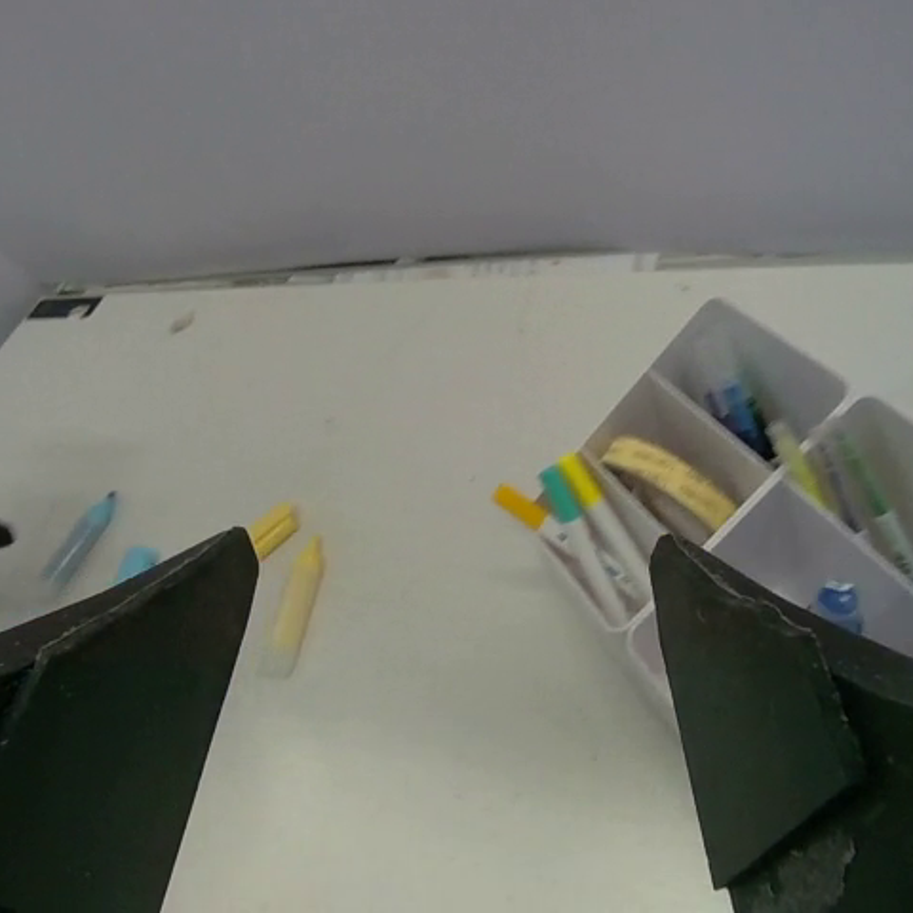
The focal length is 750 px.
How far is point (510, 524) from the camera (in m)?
0.504
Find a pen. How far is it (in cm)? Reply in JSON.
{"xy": [88, 531], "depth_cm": 61.6}
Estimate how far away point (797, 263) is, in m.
0.579
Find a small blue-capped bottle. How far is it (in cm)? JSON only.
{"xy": [835, 603], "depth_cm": 27.6}
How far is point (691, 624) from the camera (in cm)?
12.4
